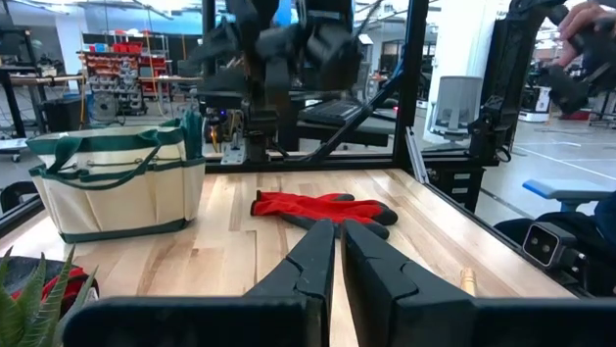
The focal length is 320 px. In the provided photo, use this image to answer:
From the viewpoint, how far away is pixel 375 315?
7.0 centimetres

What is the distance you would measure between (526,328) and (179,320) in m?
0.040

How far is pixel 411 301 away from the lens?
56mm

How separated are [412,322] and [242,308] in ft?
0.101

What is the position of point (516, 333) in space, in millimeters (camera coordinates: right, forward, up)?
(24, 36, -18)

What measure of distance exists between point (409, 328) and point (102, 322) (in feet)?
0.147

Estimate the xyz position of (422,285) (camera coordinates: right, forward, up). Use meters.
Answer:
(0.023, 0.062, -0.022)

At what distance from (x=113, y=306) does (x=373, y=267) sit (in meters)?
0.053

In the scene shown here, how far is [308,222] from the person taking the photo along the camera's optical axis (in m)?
0.451

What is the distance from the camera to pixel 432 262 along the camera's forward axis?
1.243ft

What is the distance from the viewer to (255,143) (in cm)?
70.6

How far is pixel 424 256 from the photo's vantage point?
39.0 cm

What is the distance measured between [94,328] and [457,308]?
0.043 metres

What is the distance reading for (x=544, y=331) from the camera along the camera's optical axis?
36 mm

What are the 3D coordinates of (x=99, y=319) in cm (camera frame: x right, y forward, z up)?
(-2.4, 3.6, -1.7)

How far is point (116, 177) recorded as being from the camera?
376 mm

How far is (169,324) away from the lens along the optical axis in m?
0.036
